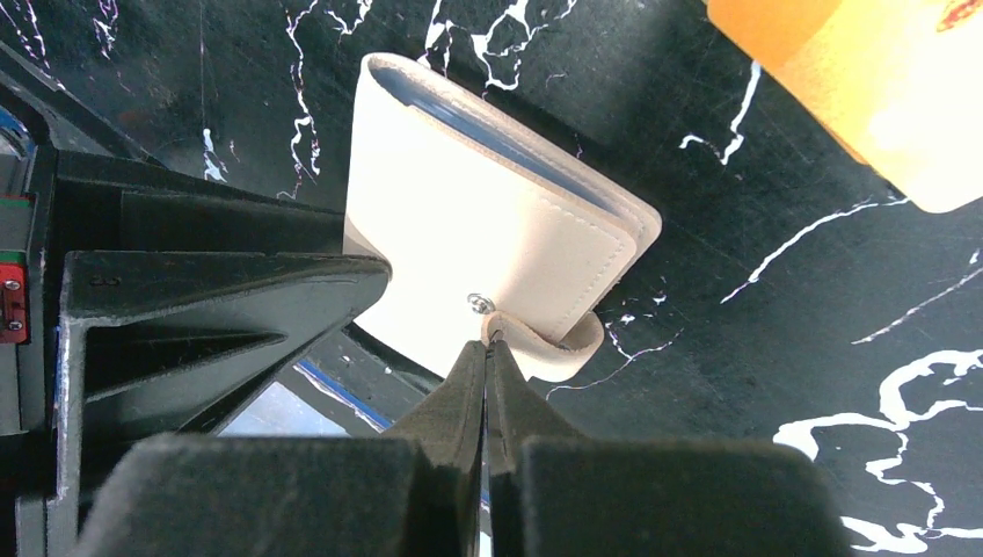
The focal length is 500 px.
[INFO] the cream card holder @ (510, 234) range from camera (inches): 4.9
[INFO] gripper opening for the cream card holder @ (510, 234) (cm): 8.1
